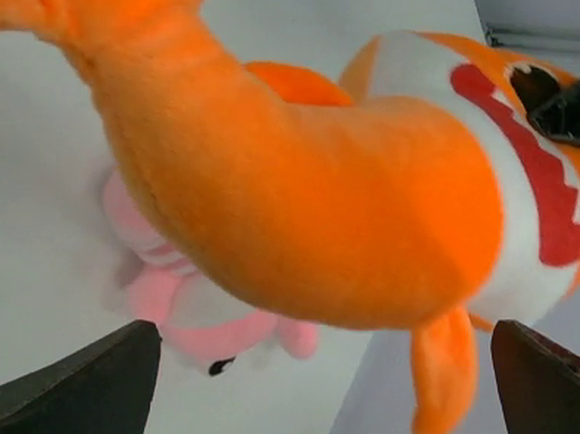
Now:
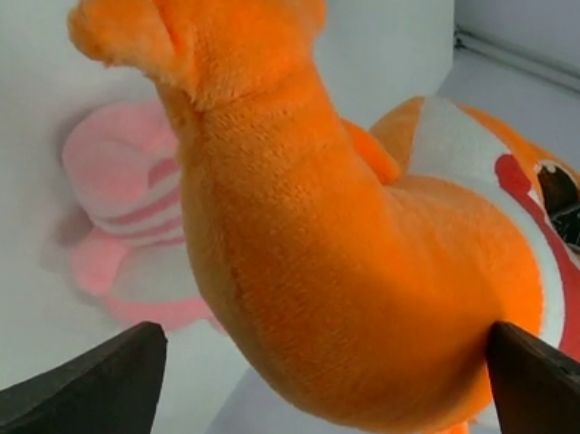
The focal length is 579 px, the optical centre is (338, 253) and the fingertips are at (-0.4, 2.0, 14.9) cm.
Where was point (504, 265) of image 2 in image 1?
[435, 153]
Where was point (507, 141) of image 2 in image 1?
[467, 53]
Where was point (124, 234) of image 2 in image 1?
[169, 264]
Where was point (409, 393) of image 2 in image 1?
[343, 273]
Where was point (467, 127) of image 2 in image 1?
[422, 48]
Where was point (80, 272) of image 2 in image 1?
[138, 308]
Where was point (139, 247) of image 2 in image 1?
[185, 276]
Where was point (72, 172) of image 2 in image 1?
[110, 212]
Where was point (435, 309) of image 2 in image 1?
[342, 192]
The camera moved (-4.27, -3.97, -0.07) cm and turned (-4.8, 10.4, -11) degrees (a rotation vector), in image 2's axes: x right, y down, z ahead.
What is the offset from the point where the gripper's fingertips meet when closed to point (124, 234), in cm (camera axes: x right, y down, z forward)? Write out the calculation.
Match in image 1: (169, 264)
Lens distortion: small
Without the rotation = (169, 264) rotated by (4.8, -10.4, 11) degrees = (53, 169)
Disparity in x = 53 − 124 = -71 px
Pixels from centre = 53 − 338 = -285 px
Depth = (focal length × move right − pixels from centre × move ahead) / disparity = (579 × (-4.27) − (-285) × (-0.07)) / (-71) = (-2472.33 − 19.95) / (-71) = -2492.28 / (-71) = 35.1 cm
Right of the camera = (x − centre x) × depth / focal length = (124 − 338) × 35.1 / 579 = -13.0 cm
Down from the camera = (y − centre y) × depth / focal length = (234 − 253) × 35.1 / 579 = -1.2 cm
From the fingertips = (right, down, depth) − fingertips = (-13.0, -1.2, 35.1) − (-0.4, 2.0, 14.9) = (-12.6, -3.2, 20.2) cm
Between the fingers? no
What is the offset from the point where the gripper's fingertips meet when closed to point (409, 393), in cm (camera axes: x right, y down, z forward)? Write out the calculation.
Match in image 1: (343, 273)
Lens distortion: small
Without the rotation = (343, 273) rotated by (4.8, -10.4, 11) degrees = (238, 215)
Disparity in y = 215 − 393 = -178 px
Pixels from centre = 215 − 253 = -38 px
Depth = (focal length × move down − pixels from centre × move ahead) / disparity = (579 × (-3.97) − (-38) × (-0.07)) / (-178) = (-2298.63 − 2.66) / (-178) = -2301.29 / (-178) = 12.9 cm
Right of the camera = (x − centre x) × depth / focal length = (409 − 338) × 12.9 / 579 = 1.6 cm
Down from the camera = (y − centre y) × depth / focal length = (393 − 253) × 12.9 / 579 = 3.1 cm
From the fingertips = (right, down, depth) − fingertips = (1.6, 3.1, 12.9) − (-0.4, 2.0, 14.9) = (2.0, 1.1, -2.0) cm
Between the fingers? yes
